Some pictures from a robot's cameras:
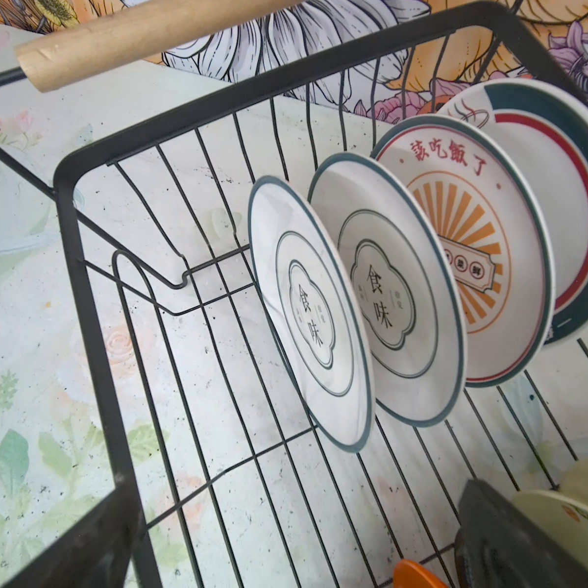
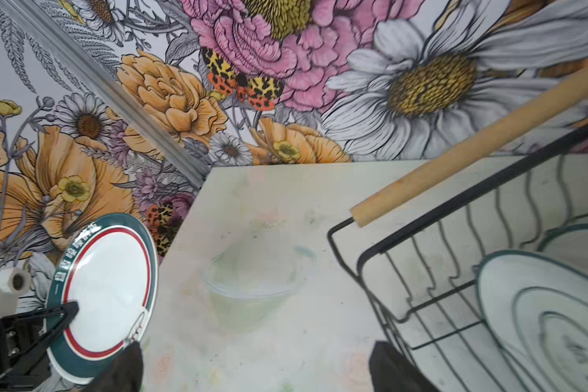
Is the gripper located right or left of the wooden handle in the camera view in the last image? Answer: Left
